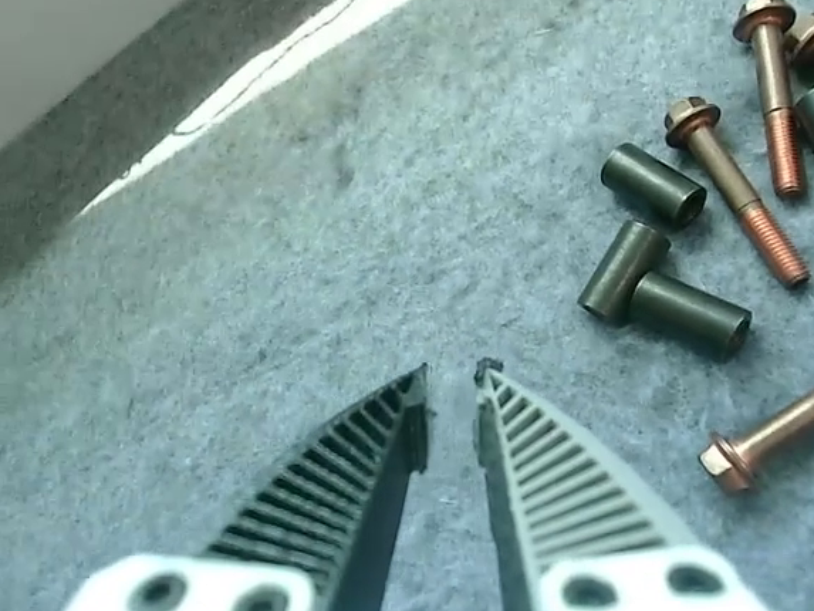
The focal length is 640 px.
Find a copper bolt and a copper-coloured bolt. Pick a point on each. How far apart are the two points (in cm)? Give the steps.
Copper bolt: pixel (763, 19), depth ≈ 22.8 cm
Copper-coloured bolt: pixel (691, 118), depth ≈ 22.5 cm
Offset in the image plane ≈ 4.5 cm
Depth offset = 22.8 - 22.5 = 0.3 cm
Straight-line distance = sqrt(offset in the image plane^2 + depth offset^2) = sqrt(4.5^2 + 0.3^2) = 4.5 cm
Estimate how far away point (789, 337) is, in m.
0.204
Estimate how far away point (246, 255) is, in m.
0.329
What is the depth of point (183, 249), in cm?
35.3
